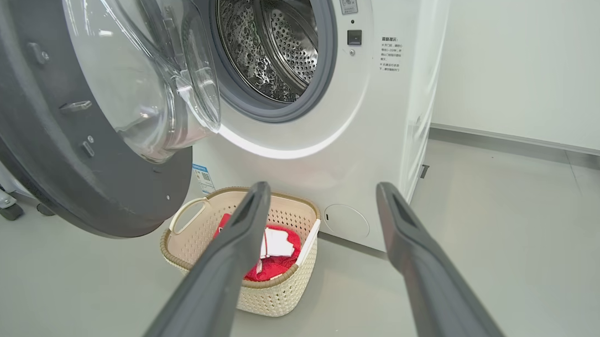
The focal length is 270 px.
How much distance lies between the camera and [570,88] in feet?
2.43

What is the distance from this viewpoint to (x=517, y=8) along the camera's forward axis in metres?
0.73

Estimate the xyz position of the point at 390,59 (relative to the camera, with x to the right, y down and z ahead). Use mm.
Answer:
(123, -149, 375)

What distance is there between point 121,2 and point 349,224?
1.595 feet

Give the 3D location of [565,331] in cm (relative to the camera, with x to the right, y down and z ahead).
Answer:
(43.6, 26.5, 38.9)

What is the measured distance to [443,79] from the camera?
0.90 metres

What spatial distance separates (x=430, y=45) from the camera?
446 mm

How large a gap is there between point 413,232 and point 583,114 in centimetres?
105.7

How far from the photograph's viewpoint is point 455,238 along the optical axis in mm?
588

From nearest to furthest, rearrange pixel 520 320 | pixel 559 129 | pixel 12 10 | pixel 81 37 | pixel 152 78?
pixel 12 10
pixel 81 37
pixel 152 78
pixel 520 320
pixel 559 129

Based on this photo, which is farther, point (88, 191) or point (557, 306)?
point (557, 306)

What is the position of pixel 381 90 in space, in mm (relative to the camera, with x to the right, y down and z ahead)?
(118, -114, 401)

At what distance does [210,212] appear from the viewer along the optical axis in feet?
1.99

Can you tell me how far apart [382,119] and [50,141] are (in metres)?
0.39

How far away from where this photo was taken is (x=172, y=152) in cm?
35.4

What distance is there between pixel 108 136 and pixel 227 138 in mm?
332

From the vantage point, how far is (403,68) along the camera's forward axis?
37.4cm

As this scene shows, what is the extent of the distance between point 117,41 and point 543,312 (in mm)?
726

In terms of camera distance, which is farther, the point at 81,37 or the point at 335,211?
the point at 335,211

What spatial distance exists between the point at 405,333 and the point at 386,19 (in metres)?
0.48

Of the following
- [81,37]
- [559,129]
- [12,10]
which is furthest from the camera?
[559,129]

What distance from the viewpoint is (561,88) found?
750 mm

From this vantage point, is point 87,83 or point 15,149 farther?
point 87,83
